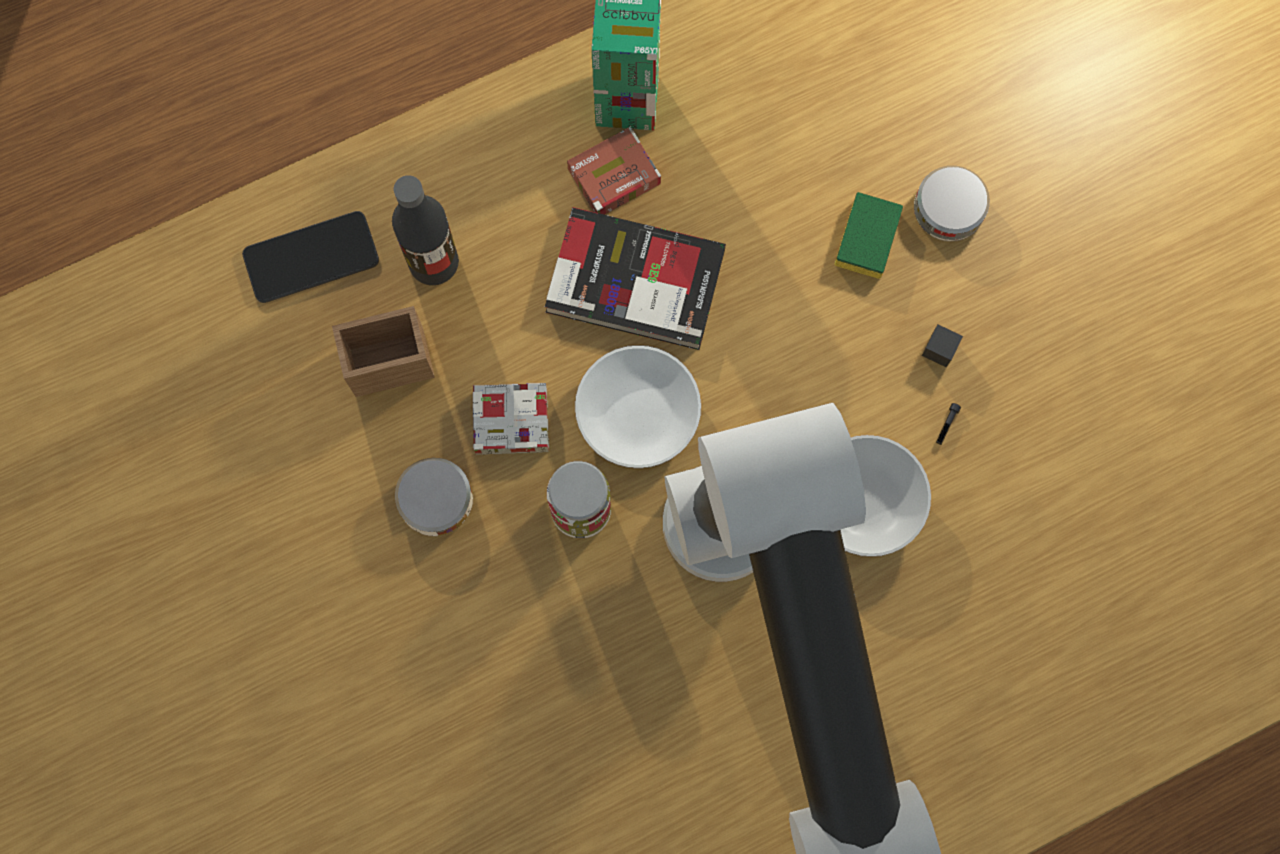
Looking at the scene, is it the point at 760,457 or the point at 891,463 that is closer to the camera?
the point at 760,457

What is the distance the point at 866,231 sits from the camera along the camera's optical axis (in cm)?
196.7

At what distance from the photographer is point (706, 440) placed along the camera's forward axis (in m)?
1.311

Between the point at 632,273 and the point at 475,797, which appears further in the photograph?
the point at 632,273

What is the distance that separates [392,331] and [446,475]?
0.182 metres

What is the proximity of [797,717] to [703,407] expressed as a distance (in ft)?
2.057

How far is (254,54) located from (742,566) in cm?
164.0

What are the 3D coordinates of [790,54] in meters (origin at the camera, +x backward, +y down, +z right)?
(-2.047, -0.454, 0.184)

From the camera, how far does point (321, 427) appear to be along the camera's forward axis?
76.23 inches

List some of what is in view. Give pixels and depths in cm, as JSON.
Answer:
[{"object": "box", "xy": [510, 418], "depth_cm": 191.1}, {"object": "bottle", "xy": [423, 233], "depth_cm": 182.7}]

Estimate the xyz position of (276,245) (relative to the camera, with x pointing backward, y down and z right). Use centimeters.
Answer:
(-197.9, -21.4, -42.8)

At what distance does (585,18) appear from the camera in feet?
9.994

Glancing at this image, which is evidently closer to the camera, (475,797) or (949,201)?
(475,797)

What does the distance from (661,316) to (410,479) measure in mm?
344

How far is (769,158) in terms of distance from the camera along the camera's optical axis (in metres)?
2.016

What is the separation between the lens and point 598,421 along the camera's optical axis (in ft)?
6.337

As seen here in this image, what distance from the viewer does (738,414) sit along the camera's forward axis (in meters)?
1.942

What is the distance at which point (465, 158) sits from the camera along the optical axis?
2.014m
